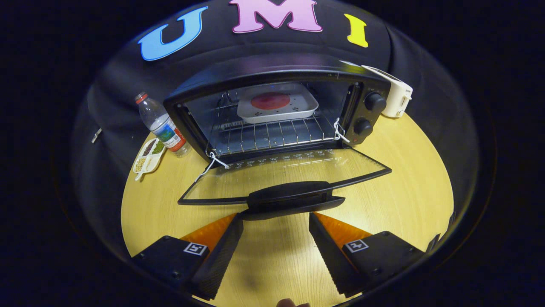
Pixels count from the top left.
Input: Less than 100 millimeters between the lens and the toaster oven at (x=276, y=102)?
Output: no
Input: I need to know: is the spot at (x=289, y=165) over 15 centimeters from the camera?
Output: yes
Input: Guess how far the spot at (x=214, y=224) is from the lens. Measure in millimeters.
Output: About 114 millimeters from the camera.
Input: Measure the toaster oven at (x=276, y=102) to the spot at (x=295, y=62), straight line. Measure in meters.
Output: It's about 0.149 meters.
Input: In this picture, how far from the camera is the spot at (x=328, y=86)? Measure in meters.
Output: Estimated at 0.238 meters.
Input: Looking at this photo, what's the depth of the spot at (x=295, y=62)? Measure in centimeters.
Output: Its depth is about 15.9 centimeters.
